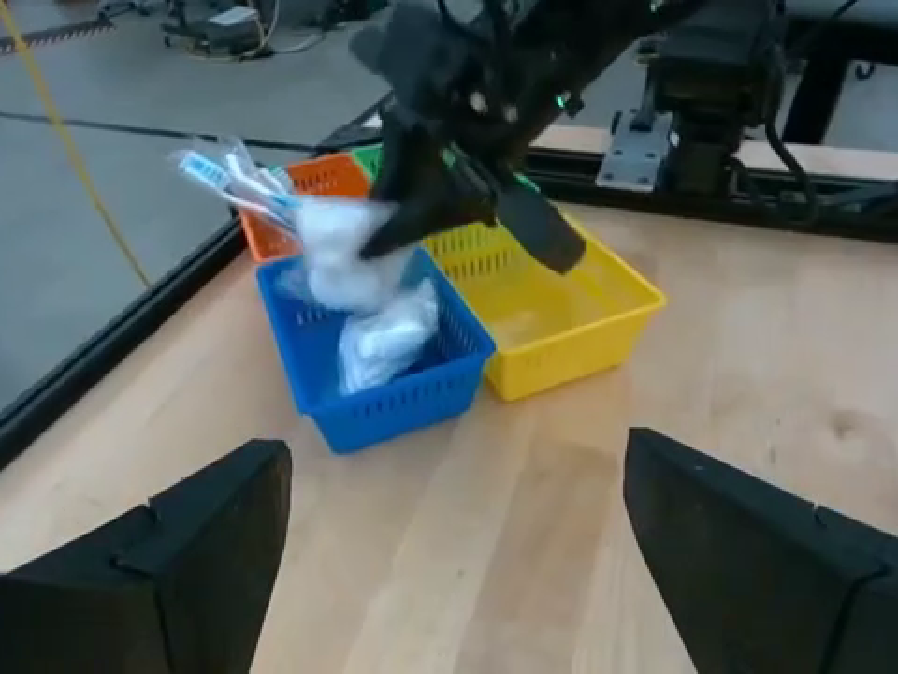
Input: How far sideways must you move the gripper to be aligned with the yellow basket located at x=562, y=336?
(A) left: 8.4 cm
(B) right: 8.4 cm
Output: (B)
Input: My fingers vs the blue basket located at x=365, y=418: how far apart, left to right?
(A) left: 2.9 cm
(B) right: 2.9 cm
Output: (A)
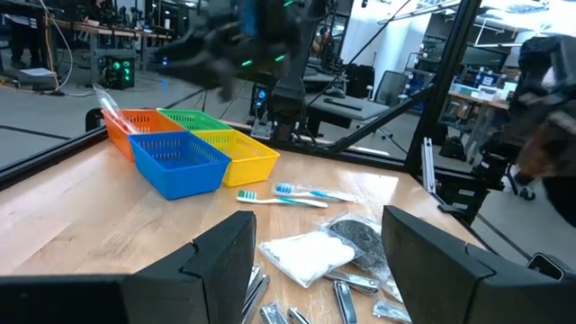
Input: How far sideways must you move the gripper to be aligned with the blue bin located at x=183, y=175?
(A) right: 16.6 cm
(B) left: 16.6 cm
Output: (B)
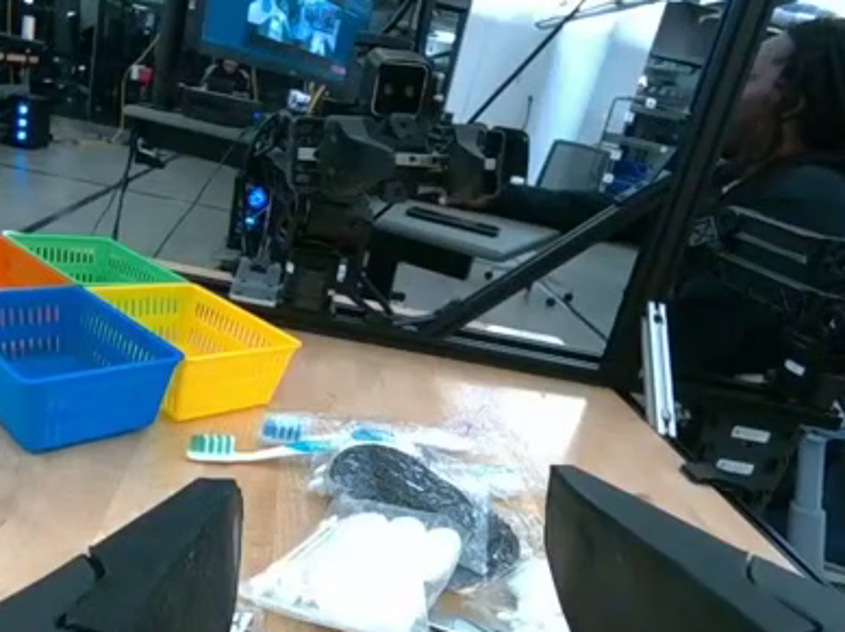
Input: How far sideways must you move the gripper to be aligned with the blue bin located at x=46, y=389?
(A) left: 17.4 cm
(B) right: 17.4 cm
Output: (A)
